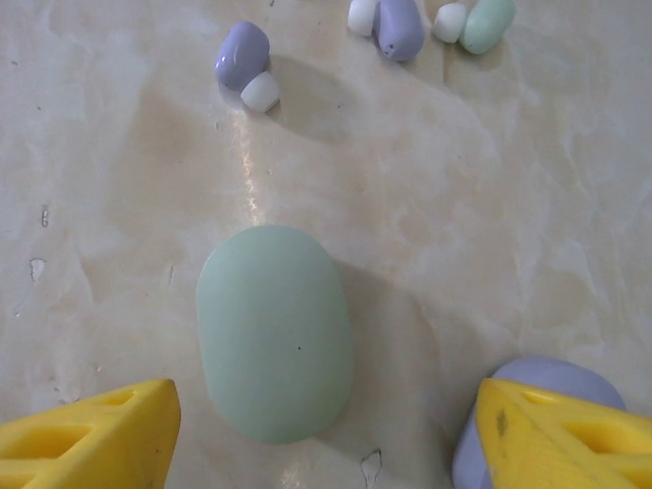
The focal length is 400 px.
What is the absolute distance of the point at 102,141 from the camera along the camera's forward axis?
12.9 centimetres

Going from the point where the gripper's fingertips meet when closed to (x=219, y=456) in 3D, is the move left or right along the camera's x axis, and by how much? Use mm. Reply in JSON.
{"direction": "left", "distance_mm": 34}

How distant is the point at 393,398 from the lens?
0.135 metres

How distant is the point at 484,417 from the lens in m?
0.090

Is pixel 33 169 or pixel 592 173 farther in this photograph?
pixel 592 173

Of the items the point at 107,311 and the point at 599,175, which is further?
the point at 599,175

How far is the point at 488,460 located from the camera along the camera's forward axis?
89mm

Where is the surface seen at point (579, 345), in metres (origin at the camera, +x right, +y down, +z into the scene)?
(0.092, 0.035, 0.144)

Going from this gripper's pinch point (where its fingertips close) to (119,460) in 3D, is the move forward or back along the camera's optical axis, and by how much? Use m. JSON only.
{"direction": "back", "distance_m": 0.025}

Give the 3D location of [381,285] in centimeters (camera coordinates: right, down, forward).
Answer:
(1.9, 1.3, 13.7)

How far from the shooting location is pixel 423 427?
13.5 cm

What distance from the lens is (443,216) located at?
0.464 feet

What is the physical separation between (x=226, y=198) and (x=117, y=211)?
0.114ft

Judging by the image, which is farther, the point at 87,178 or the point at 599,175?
the point at 599,175

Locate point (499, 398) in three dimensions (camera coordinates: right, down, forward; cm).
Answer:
(3.6, 3.1, 8.3)

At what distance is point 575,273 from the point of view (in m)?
0.146

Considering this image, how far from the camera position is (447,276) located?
0.140 m

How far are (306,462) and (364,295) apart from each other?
0.057m

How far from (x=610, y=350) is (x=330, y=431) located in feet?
0.350

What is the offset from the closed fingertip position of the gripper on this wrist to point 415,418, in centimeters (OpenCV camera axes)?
(2.9, 2.2, 4.2)

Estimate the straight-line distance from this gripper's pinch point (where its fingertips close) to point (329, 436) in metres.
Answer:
0.046

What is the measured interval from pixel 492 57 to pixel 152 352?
0.158 m

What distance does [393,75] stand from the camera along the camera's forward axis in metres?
0.143

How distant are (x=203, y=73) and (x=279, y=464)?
0.131 metres

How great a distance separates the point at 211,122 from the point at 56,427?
9.8 centimetres
